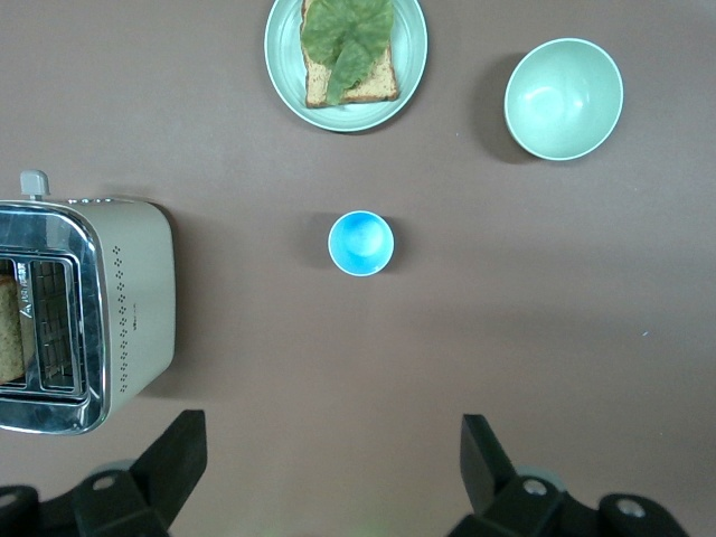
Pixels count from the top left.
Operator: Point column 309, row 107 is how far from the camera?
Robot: about 0.546 meters
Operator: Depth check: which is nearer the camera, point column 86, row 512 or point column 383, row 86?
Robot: point column 86, row 512
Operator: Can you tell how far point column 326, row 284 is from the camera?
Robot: about 0.606 meters
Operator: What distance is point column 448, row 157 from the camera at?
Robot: about 0.567 meters
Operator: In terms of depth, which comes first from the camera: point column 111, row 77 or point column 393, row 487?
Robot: point column 111, row 77
